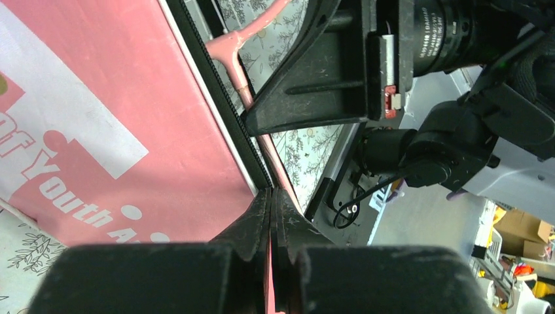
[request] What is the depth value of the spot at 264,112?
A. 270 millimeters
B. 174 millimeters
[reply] B.
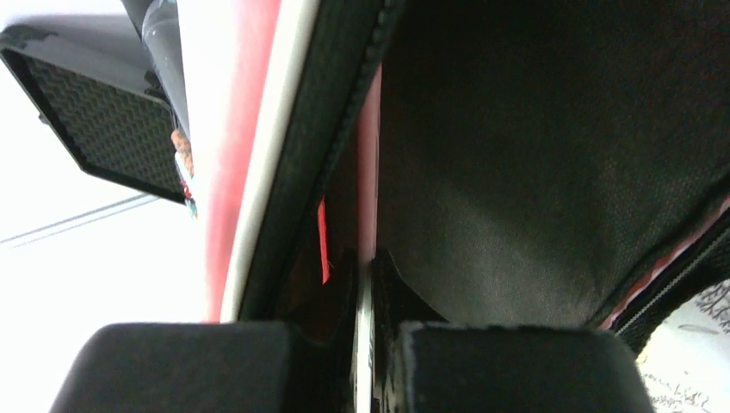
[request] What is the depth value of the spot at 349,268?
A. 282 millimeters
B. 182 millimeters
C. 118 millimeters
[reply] C.
